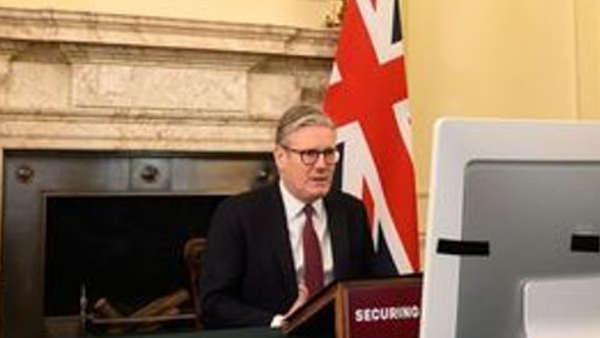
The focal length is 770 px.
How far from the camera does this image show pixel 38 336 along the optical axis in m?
3.19

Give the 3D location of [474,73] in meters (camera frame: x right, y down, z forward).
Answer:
(0.88, -0.48, 3.90)

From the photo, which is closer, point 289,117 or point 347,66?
point 289,117

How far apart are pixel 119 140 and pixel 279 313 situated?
4.91 ft

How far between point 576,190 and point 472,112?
113 inches

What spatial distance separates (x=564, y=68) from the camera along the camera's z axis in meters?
4.07

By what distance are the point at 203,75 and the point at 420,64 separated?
3.67 ft

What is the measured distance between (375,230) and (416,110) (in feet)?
2.82

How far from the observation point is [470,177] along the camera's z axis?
100 centimetres

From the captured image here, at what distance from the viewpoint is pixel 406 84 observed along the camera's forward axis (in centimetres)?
330

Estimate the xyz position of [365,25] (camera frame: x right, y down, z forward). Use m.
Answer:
(0.27, -0.59, 3.21)

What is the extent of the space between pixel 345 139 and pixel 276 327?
5.52ft

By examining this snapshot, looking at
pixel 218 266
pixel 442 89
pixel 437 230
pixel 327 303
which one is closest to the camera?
pixel 437 230

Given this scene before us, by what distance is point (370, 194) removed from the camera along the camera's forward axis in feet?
10.3

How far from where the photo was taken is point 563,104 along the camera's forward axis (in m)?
4.05

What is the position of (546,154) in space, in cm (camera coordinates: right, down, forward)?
(33, -2, 103)

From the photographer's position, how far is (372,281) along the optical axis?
53.0 inches

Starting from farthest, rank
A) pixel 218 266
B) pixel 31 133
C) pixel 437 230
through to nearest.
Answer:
pixel 31 133 > pixel 218 266 > pixel 437 230

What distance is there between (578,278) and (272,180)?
250cm

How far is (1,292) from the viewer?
3124 millimetres

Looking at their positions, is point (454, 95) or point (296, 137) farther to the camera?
point (454, 95)

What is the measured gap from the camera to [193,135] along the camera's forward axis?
3.33 meters

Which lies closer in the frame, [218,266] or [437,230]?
[437,230]
